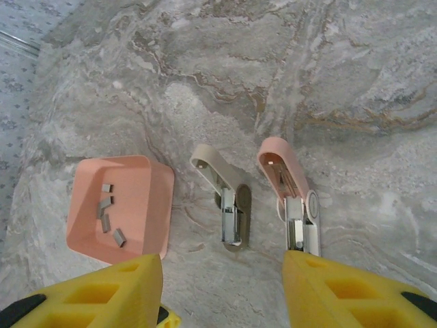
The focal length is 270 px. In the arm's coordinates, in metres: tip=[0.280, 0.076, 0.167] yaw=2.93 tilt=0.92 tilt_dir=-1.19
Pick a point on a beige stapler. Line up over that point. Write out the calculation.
Beige stapler: at (225, 204)
Spot straight below the gripper: (336, 249)
Offset right in the image ≈ -0.092 m
Offset up in the image ≈ 0.043 m
Image right, in the arm's axes = (cos(yaw), sin(yaw)) = (cos(2.93), sin(2.93)) = (-0.978, 0.210)
Image up, in the arm's axes = (-sin(yaw), cos(yaw)) = (-0.210, -0.978)
Move = offset right × image right + offset up × image up = -0.092 × (-0.978, 0.210) + 0.043 × (-0.210, -0.978) = (0.081, -0.061) m
Target = tip + move = (0.280, 0.076) + (0.081, -0.061) = (0.361, 0.015) m
Distance to move = √(0.081² + (-0.061)²) = 0.101 m
Already lined up (within 0.02 m)? 0.101 ≥ 0.02, so no
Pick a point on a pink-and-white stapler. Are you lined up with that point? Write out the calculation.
Pink-and-white stapler: at (290, 198)
Spot straight below the gripper: (336, 249)
Offset right in the image ≈ -0.026 m
Offset up in the image ≈ 0.040 m
Image right, in the arm's axes = (cos(yaw), sin(yaw)) = (cos(2.93), sin(2.93)) = (-0.978, 0.210)
Image up, in the arm's axes = (-sin(yaw), cos(yaw)) = (-0.210, -0.978)
Move = offset right × image right + offset up × image up = -0.026 × (-0.978, 0.210) + 0.040 × (-0.210, -0.978) = (0.017, -0.045) m
Target = tip + move = (0.280, 0.076) + (0.017, -0.045) = (0.297, 0.031) m
Distance to move = √(0.017² + (-0.045)²) = 0.048 m
Lined up (within 0.02 m)? 0.048 ≥ 0.02, so no
